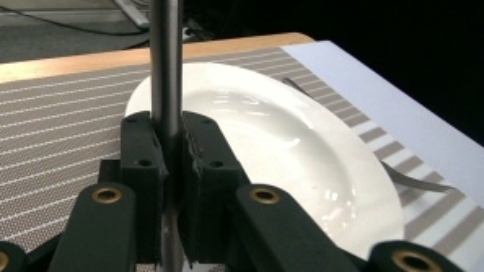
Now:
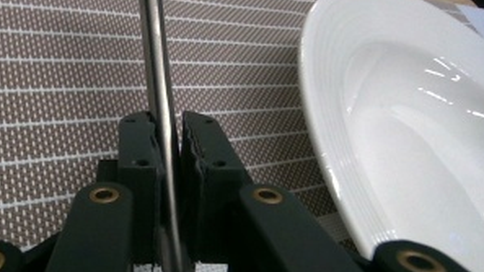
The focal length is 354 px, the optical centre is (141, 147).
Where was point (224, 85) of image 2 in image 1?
[105, 142]
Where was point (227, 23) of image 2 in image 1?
[105, 107]
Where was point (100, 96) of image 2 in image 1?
[32, 164]
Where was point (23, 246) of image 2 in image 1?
[3, 238]
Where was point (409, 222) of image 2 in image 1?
hidden
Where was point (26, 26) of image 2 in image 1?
out of view
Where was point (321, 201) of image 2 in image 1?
hidden
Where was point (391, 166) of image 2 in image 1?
hidden
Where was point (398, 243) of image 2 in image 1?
on the gripper
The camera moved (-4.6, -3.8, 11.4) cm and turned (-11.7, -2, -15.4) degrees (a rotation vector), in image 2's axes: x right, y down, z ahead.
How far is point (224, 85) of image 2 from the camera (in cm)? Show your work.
Same point in image 1: (105, 142)
Lens distortion: small
Without the rotation = (105, 142) rotated by (11.7, 2, 15.4) degrees = (129, 61)
Shift in x = 129 - 224 = -95 px
Pixels from centre = 129 - 141 = -12 px
Depth = (focal length * move right - pixels from centre * move ahead) / shift = (354 * (-4.6) - (-12) * 11.4) / (-95) = (-1628.4 - (-136.8)) / (-95) = -1491.6 / (-95) = 15.7 cm
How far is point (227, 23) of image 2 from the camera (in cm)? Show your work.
Same point in image 1: (105, 107)
Lens distortion: small
Without the rotation = (105, 107) rotated by (11.7, 2, 15.4) degrees = (138, 25)
Shift in x = 138 - 227 = -89 px
Pixels from centre = 138 - 141 = -3 px
Depth = (focal length * move right - pixels from centre * move ahead) / shift = (354 * (-4.6) - (-3) * 11.4) / (-89) = (-1628.4 - (-34.2)) / (-89) = -1594.2 / (-89) = 17.9 cm
